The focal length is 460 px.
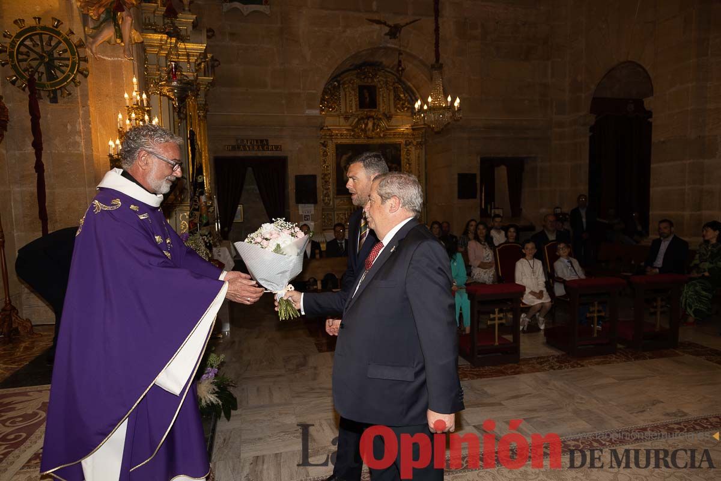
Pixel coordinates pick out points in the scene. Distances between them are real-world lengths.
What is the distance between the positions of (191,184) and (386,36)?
760cm

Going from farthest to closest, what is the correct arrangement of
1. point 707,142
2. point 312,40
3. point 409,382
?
point 312,40
point 707,142
point 409,382

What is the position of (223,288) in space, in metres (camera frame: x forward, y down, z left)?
(2.41, 0.25, 0.72)

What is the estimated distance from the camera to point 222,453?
353cm

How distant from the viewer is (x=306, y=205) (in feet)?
40.7

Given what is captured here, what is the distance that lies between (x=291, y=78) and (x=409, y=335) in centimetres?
1116

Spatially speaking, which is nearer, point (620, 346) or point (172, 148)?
point (172, 148)

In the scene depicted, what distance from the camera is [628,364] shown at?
208 inches

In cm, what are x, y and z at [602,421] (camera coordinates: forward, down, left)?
(391, 155, -207)

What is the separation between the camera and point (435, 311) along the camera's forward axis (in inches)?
75.8

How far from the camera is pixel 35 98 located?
20.5 ft

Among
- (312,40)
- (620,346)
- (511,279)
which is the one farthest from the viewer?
(312,40)

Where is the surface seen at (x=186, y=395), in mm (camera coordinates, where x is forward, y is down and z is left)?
(2465, 835, 935)

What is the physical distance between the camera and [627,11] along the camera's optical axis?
10898 millimetres

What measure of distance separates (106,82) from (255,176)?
6.49m

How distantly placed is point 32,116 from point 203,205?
2497mm

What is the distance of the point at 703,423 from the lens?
383cm

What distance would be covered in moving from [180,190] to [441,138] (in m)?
9.29

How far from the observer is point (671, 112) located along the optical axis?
9812mm

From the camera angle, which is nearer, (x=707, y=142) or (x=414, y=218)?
(x=414, y=218)

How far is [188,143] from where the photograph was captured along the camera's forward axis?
24.7 feet

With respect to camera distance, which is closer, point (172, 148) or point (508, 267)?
point (172, 148)

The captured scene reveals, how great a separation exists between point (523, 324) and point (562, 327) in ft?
2.36
